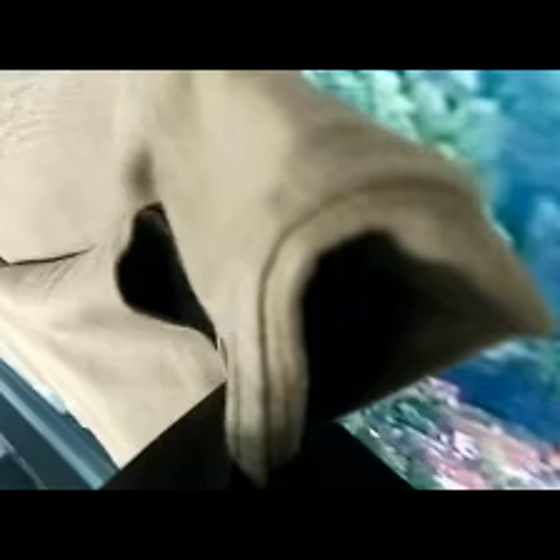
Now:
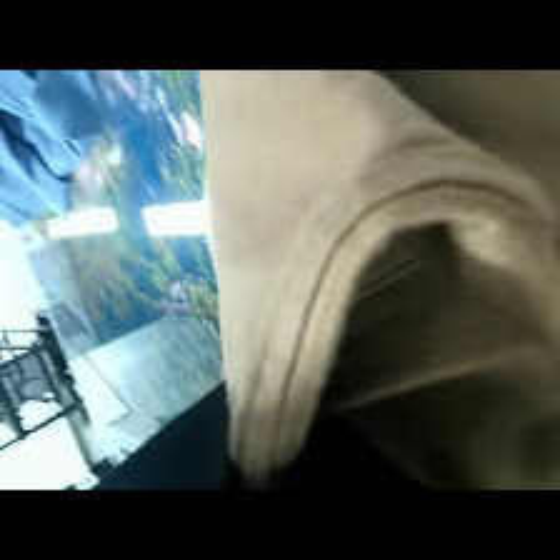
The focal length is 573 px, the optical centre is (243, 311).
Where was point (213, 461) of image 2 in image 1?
on the gripper
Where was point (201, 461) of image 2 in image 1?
on the gripper
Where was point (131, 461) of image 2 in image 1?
on the gripper
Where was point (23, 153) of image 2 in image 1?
out of view
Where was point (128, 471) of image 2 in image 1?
on the gripper
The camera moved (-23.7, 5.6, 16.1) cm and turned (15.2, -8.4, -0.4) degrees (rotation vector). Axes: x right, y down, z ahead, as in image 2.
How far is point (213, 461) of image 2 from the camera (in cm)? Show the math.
Same point in image 1: it moves with the camera, so can't triangulate
Depth ~ 10.9 cm
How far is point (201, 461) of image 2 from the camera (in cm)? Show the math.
Same point in image 1: it moves with the camera, so can't triangulate
Depth ~ 10.7 cm
